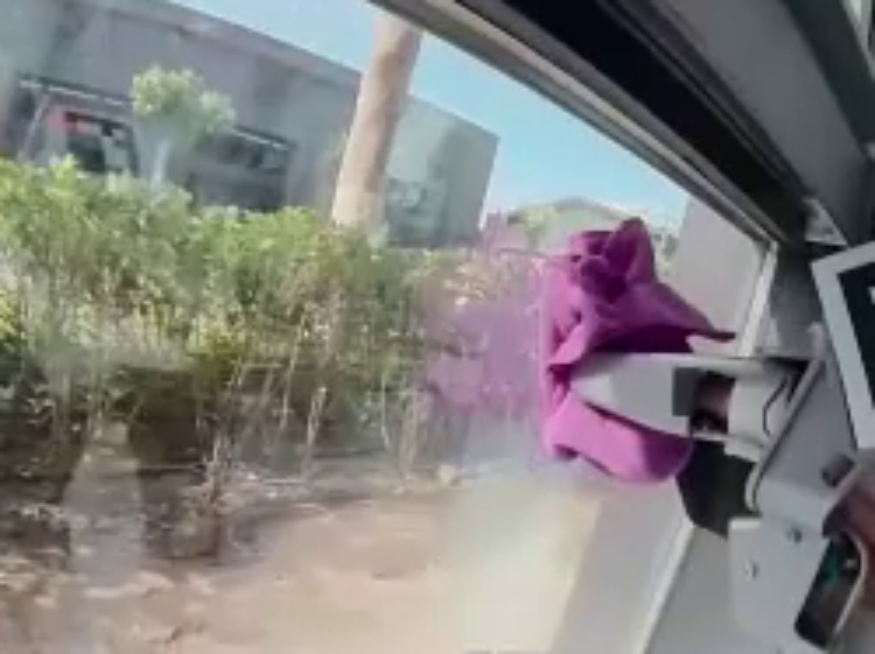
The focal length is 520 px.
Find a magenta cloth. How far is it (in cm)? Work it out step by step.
Pixel: (603, 292)
Endpoints: (544, 349), (687, 349)
Size in the image = 687 − 544 = 143 px
Actual size ≈ 6.8 cm
Distance from the camera = focal length × actual size / size in the image = 520 × 6.8 / 143 = 24.7 cm
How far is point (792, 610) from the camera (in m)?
0.172
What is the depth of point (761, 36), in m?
0.225
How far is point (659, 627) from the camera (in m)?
0.496
